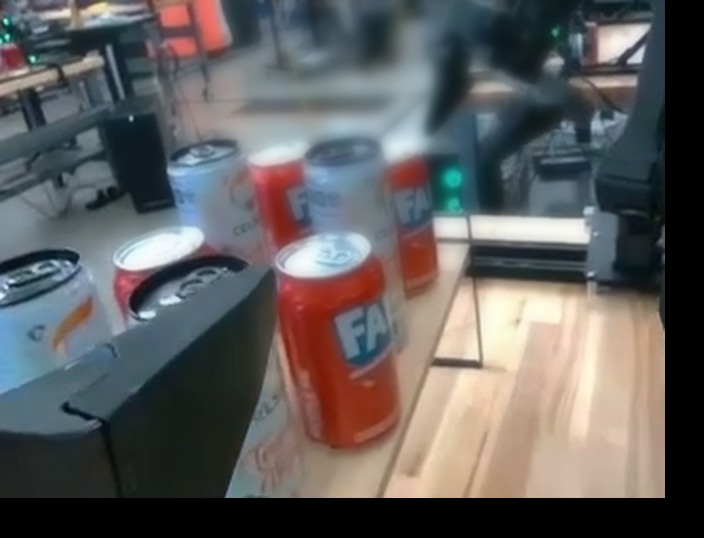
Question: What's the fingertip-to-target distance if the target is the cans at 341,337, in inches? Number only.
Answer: 9

